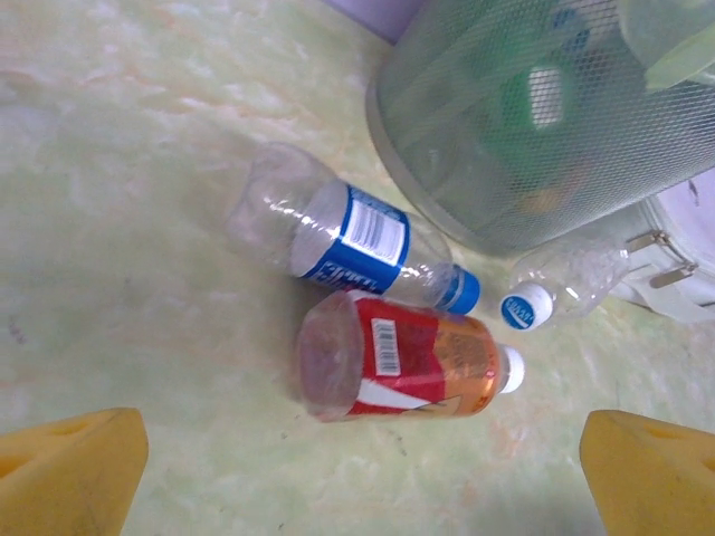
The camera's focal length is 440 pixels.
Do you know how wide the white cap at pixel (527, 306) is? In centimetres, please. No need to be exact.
~3 cm
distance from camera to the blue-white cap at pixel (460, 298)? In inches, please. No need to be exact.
~11 in
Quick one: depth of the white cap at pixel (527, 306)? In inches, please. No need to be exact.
~12 in
